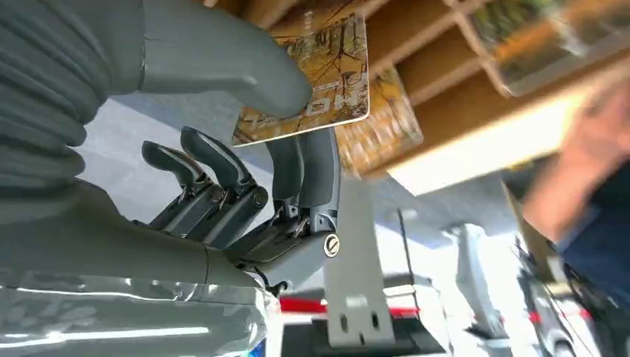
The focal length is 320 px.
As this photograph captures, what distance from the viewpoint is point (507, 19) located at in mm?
135

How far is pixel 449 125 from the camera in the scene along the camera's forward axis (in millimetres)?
169

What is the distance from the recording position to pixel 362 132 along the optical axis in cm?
17.7

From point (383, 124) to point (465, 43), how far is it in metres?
0.053

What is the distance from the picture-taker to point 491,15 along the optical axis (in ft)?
0.453

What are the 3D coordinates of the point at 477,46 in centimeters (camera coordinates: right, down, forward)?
(7.2, -6.0, 14.2)

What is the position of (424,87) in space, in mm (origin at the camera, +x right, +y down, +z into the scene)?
(54, -46, 159)

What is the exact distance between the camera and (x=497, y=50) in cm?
13.8

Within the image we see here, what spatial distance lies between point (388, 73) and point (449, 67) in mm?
29

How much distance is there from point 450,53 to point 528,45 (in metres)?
0.032

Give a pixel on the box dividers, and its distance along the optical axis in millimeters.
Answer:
(439, 51), 159 millimeters

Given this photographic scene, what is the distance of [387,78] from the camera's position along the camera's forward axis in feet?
0.549

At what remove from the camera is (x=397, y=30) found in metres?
0.153

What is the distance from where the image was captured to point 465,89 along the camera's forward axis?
0.556 feet

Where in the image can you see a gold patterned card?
(316, 70)
